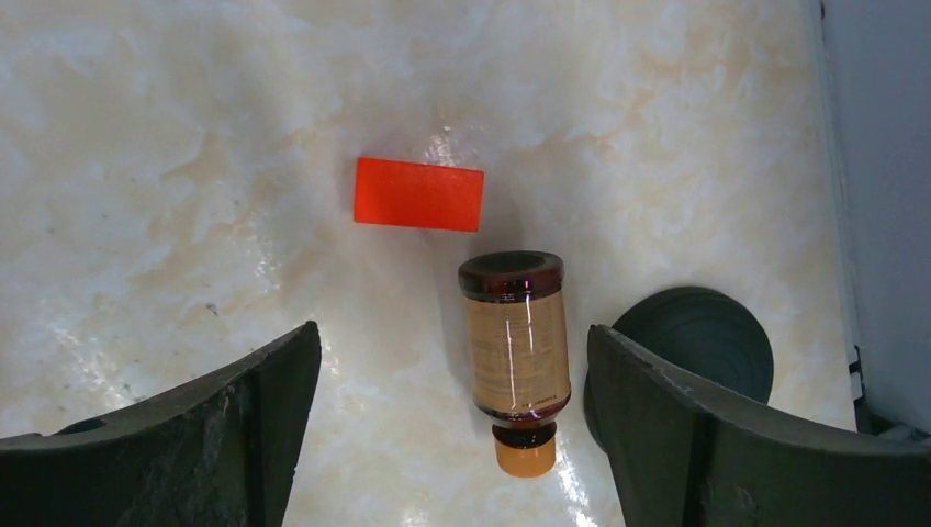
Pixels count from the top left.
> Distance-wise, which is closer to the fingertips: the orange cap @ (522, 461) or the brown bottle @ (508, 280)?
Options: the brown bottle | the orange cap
the brown bottle
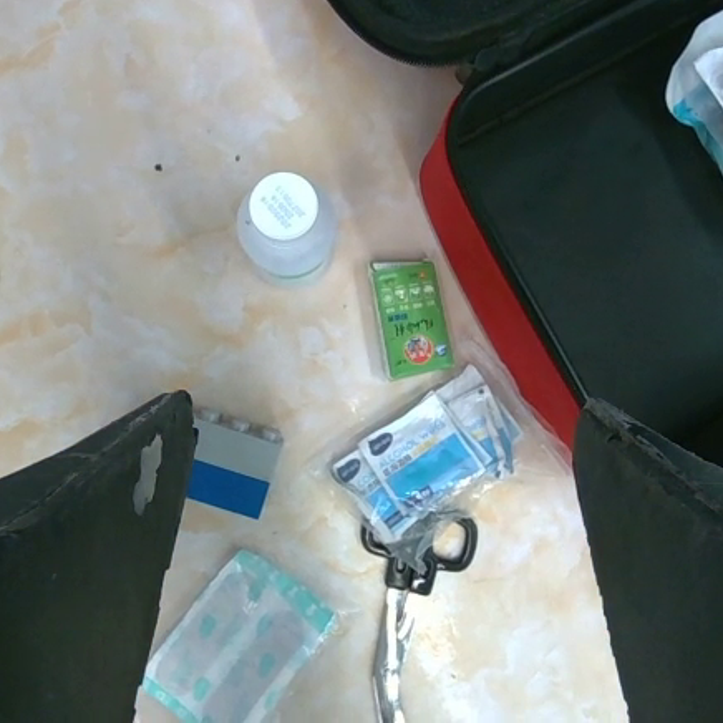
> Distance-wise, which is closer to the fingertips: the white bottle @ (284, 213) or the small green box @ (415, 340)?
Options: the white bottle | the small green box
the white bottle
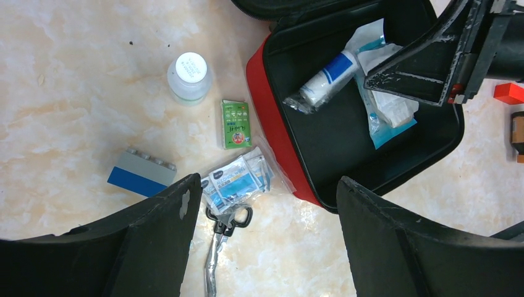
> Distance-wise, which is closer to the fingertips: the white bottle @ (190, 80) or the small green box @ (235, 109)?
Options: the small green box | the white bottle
the white bottle
